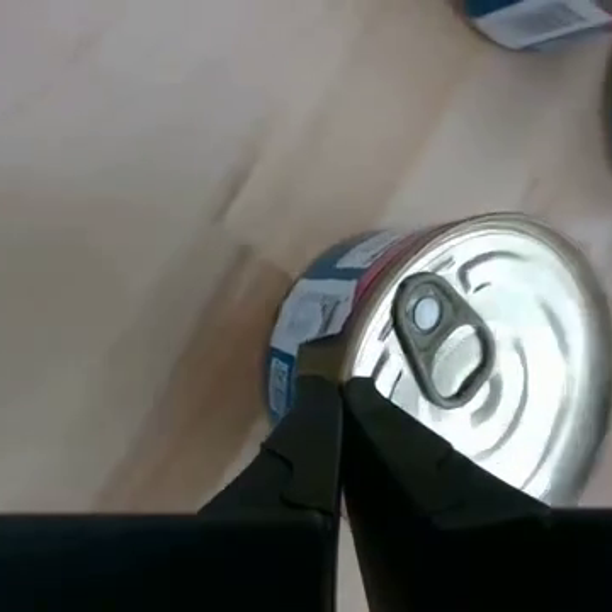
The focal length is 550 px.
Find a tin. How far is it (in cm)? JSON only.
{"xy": [458, 306], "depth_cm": 11.6}
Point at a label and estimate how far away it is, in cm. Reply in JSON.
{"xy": [526, 24], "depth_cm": 14.6}
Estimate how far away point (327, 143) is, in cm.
13.3
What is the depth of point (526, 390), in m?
0.13
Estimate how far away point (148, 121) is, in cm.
11.3
